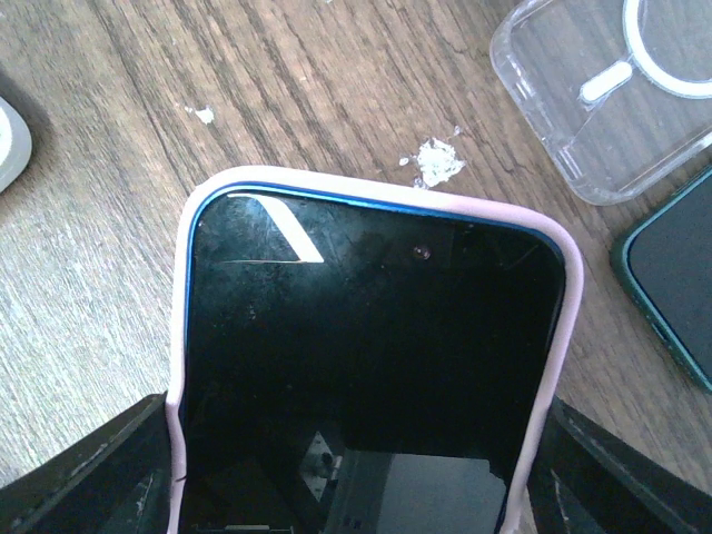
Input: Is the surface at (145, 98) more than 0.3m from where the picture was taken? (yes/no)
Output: No
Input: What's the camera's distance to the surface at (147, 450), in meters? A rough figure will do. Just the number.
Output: 0.08
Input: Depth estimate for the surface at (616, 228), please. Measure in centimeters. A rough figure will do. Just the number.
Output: 16
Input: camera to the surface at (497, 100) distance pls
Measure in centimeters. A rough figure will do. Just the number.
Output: 15
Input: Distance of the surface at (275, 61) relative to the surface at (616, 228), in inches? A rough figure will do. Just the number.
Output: 5
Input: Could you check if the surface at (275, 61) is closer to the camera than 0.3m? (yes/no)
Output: Yes
